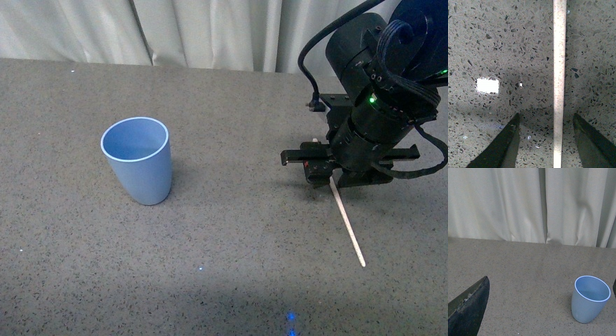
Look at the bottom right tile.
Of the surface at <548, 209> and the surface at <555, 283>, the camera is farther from the surface at <548, 209>.
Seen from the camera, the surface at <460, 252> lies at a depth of 61.3 centimeters.
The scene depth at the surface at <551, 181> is 53.8 centimeters.
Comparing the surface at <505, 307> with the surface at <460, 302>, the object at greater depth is the surface at <505, 307>.
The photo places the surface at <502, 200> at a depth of 60.3 centimeters.
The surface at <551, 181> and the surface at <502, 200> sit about 20.8 centimeters from each other.
